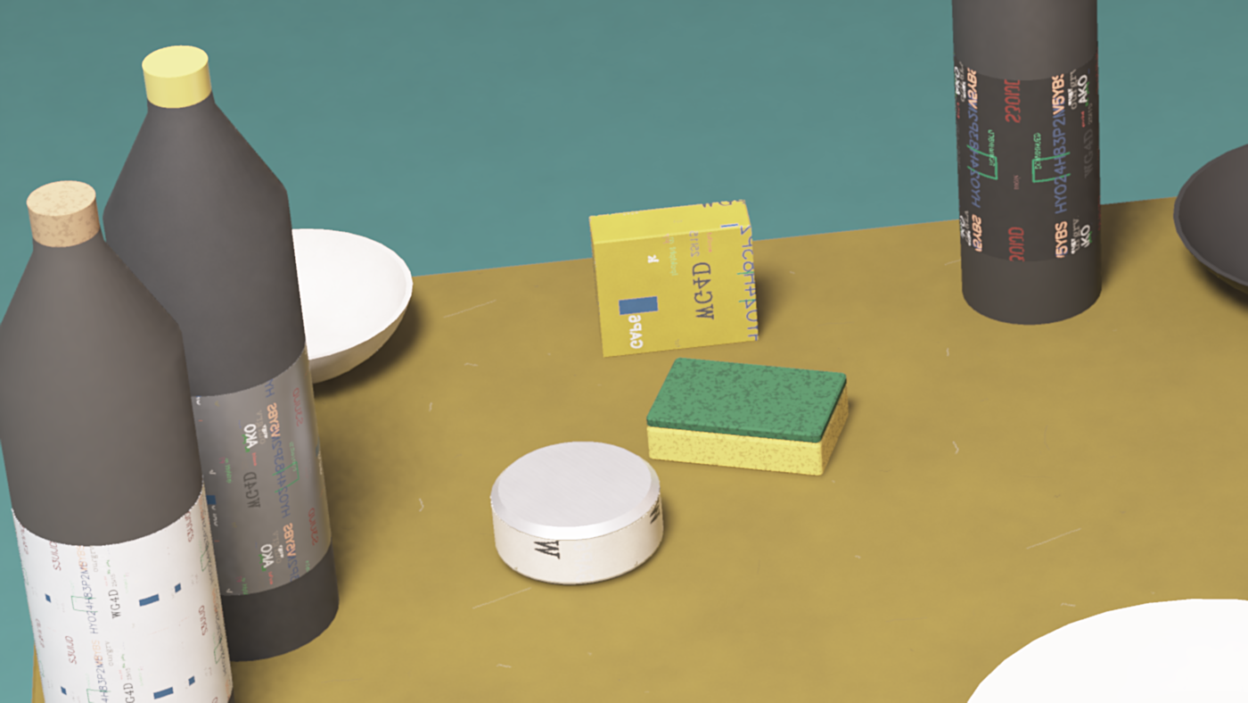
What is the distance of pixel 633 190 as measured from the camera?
3791 mm

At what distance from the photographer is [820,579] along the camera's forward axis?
2244 millimetres

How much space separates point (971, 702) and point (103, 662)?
0.40m

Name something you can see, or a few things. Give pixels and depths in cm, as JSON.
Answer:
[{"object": "can", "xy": [577, 513], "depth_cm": 224.5}, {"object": "bottle", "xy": [236, 351], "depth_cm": 212.7}]

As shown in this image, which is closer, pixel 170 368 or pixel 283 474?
pixel 170 368

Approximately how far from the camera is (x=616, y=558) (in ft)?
7.37

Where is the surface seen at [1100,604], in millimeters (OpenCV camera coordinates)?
(233, 123, 2209)

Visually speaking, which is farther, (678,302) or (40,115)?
(40,115)

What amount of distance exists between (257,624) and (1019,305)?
47.4 centimetres

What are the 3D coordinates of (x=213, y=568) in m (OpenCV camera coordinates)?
(-0.190, 0.100, 2.093)

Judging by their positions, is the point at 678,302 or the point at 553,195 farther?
the point at 553,195

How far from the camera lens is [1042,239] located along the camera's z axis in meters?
2.40

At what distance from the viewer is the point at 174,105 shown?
2.09 meters

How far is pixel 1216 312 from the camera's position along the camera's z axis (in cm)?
242.7

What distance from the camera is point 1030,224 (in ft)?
7.86

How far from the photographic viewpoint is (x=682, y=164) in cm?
382.2

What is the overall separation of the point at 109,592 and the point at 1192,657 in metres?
0.52

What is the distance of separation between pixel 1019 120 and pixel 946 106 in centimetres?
151.5
